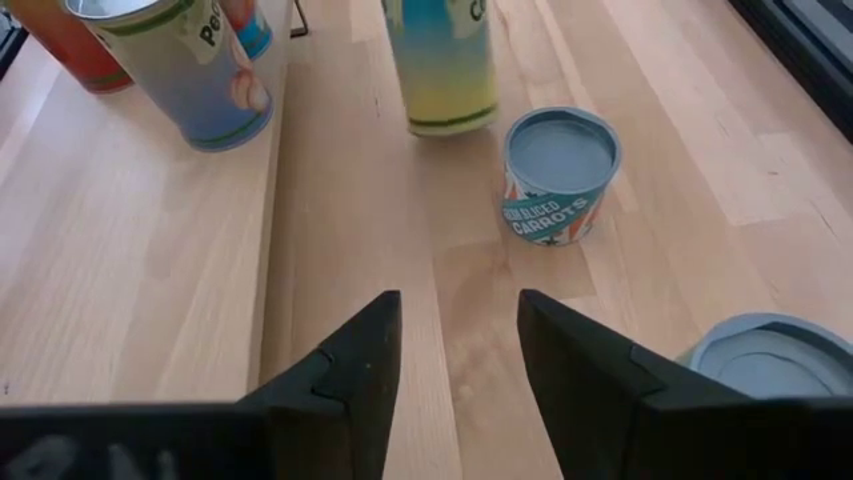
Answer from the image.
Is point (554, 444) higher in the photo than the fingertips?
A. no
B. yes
A
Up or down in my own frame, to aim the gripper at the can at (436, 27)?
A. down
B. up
B
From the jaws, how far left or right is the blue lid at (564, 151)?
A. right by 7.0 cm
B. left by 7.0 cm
A
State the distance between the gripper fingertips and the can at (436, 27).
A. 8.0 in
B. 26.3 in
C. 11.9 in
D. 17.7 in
A
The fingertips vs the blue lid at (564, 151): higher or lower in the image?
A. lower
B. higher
A
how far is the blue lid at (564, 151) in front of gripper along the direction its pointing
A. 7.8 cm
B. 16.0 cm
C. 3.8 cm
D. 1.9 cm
B
